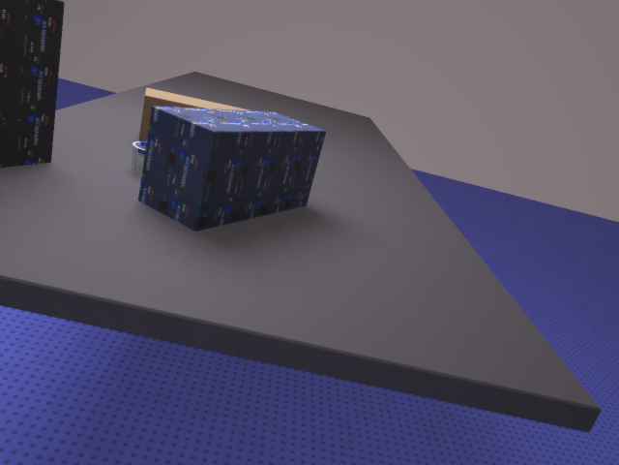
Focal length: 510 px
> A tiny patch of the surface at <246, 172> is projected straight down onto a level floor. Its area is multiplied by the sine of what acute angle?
Approx. 0°.
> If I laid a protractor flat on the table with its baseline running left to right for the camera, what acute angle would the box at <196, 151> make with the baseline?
Approx. 57°.
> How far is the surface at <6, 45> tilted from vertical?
Approx. 0°.
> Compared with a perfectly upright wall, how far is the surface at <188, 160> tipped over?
Approx. 0°.
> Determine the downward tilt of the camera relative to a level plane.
Approx. 20°.
